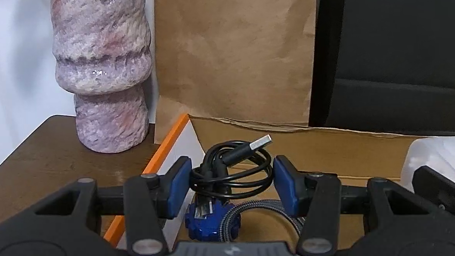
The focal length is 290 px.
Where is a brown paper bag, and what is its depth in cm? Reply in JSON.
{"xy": [235, 34], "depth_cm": 34.3}
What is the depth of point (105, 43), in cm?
29.8
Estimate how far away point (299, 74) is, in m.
0.35
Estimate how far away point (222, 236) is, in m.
0.23
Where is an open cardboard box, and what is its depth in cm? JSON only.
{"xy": [293, 139], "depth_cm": 33.1}
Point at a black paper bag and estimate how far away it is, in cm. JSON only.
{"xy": [413, 26], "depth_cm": 28.2}
